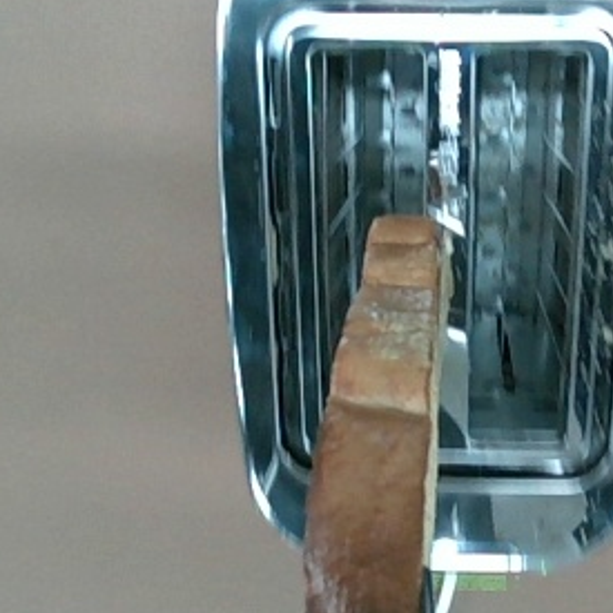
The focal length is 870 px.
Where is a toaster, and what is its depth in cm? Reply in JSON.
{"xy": [453, 199], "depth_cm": 28.0}
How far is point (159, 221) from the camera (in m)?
0.471
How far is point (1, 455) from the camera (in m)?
0.517
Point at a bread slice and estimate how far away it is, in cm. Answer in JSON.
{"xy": [377, 422], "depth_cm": 13.2}
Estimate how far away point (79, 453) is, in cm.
51.5
